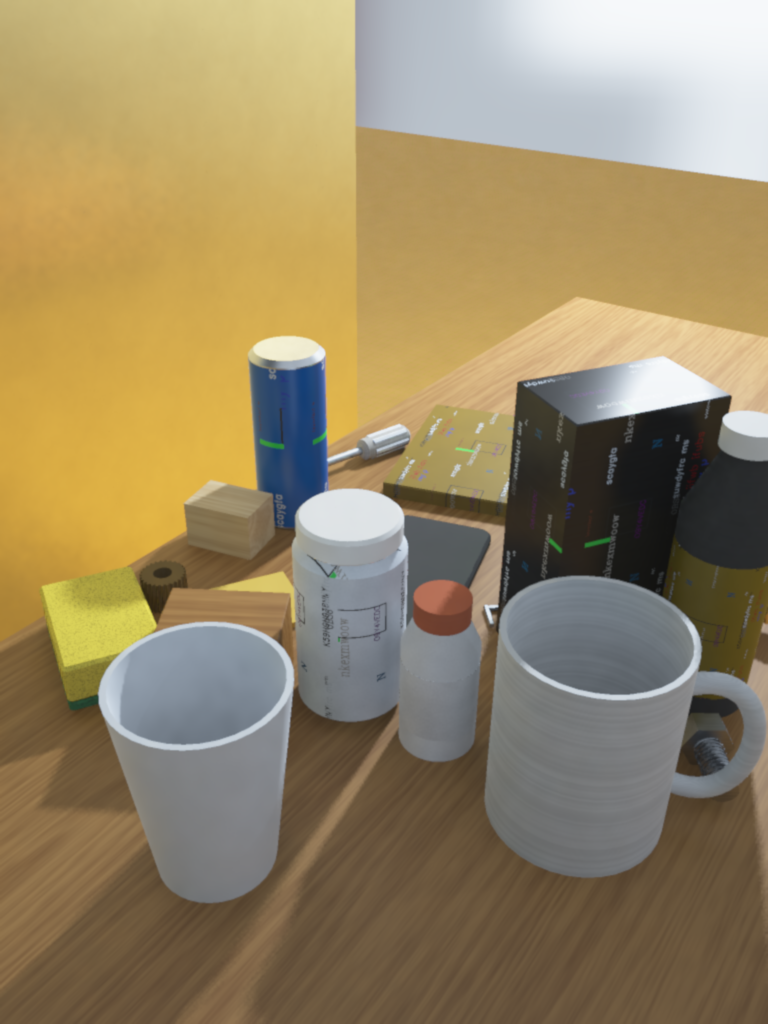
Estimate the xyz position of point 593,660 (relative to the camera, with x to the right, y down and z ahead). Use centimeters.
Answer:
(10.8, 7.6, 49.9)

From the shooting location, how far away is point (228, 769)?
0.39 metres

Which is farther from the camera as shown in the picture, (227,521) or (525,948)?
(227,521)

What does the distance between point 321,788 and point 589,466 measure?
0.710 ft

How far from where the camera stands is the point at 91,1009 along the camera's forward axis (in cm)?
40.0

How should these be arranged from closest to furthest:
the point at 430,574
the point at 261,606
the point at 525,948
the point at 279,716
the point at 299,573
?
the point at 279,716, the point at 525,948, the point at 299,573, the point at 261,606, the point at 430,574

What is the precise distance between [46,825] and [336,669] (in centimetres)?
16.3

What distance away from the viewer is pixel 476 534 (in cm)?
70.1

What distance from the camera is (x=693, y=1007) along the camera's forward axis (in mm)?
403

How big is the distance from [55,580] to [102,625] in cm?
55.5

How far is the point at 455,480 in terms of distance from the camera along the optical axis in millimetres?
761

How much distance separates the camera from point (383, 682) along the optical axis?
0.53 meters

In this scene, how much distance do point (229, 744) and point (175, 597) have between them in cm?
19.1

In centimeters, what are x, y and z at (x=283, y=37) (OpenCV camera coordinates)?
(-11.6, -54.6, 111.9)

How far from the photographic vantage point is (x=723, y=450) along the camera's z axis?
1.601ft

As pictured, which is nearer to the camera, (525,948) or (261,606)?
(525,948)

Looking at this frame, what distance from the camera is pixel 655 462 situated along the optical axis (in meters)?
0.52
